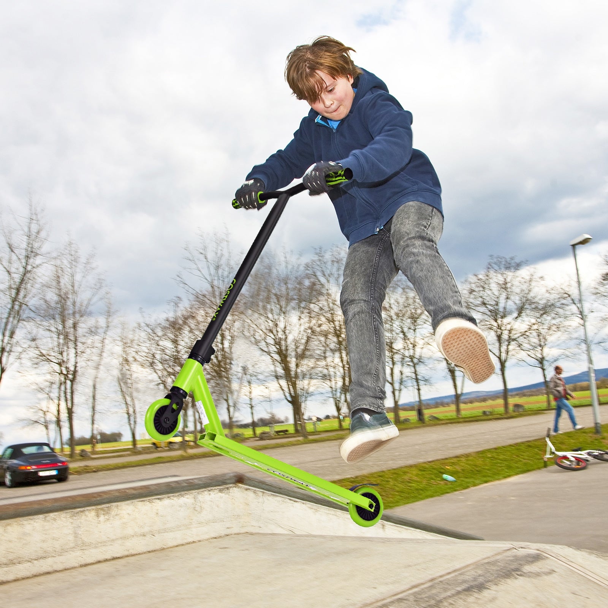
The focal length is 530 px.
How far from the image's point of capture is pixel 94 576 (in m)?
2.75

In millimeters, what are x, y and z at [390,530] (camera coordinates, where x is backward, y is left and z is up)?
(-4340, -706, -1857)

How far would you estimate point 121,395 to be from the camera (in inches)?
1013

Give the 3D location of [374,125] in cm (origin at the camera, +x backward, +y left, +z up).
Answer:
(-262, -35, 88)

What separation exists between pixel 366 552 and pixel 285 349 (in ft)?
66.2

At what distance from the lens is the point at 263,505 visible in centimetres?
384

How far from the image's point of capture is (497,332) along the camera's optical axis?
30.2m

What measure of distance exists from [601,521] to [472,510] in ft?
6.34

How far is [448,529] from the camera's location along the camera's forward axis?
471cm

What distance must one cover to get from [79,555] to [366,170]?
8.57 ft

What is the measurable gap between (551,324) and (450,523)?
2597cm

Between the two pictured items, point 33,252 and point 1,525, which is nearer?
point 1,525

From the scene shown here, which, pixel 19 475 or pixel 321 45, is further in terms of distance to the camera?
pixel 19 475

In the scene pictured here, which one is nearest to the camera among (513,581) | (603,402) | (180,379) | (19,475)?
(513,581)

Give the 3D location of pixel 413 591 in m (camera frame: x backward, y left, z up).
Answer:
(-2.05, -0.42, -1.11)

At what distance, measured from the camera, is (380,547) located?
2883mm

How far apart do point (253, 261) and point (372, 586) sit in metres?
1.60

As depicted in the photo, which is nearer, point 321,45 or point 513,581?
point 513,581

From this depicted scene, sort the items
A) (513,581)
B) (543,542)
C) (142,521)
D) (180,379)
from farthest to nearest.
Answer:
1. (543,542)
2. (142,521)
3. (180,379)
4. (513,581)

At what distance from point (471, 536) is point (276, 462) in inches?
117

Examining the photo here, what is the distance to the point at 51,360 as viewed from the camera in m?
21.6

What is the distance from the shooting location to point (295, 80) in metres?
2.62

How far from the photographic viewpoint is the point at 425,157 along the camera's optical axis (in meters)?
2.80
